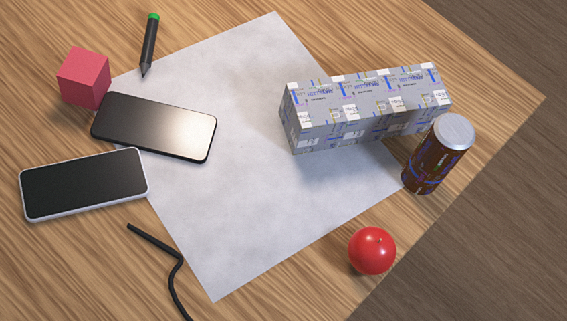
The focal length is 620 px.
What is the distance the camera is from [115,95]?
843 mm

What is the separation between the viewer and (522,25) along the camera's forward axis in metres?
2.304

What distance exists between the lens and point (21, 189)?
758 millimetres

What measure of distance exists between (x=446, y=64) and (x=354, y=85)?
22.0cm

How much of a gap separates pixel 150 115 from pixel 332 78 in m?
0.250

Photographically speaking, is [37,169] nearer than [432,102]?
Yes

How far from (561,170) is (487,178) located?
0.272 m

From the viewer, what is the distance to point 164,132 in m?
0.827

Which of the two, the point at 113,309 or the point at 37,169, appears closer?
the point at 113,309

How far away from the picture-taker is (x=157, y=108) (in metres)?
0.843

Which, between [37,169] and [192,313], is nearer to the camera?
[192,313]

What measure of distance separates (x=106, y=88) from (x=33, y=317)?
31.5 centimetres

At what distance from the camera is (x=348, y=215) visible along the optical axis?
32.28 inches

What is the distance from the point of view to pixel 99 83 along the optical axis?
812 millimetres

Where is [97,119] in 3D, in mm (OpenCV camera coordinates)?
(-245, -54, 821)

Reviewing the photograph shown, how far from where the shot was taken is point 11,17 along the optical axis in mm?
888

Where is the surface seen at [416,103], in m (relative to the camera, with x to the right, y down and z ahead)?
(0.179, -0.076, 0.836)
